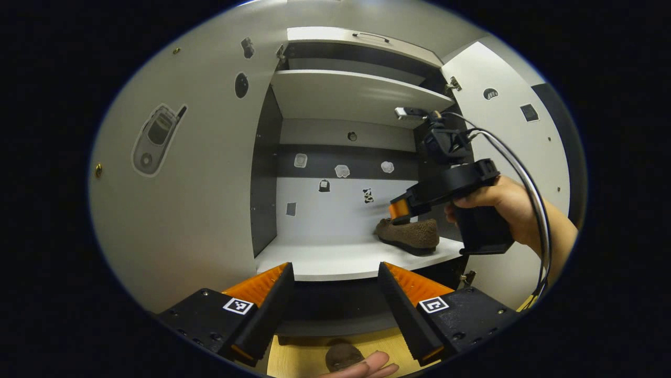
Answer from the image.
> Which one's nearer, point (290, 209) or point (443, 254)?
Point (443, 254)
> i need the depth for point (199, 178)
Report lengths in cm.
10.2 cm
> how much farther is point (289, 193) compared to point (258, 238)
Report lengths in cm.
19.3 cm
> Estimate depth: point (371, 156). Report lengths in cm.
52.6 cm
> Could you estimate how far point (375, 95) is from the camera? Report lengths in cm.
36.3 cm
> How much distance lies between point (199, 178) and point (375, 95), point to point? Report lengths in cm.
43.6 cm
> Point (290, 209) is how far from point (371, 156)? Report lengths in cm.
32.1 cm
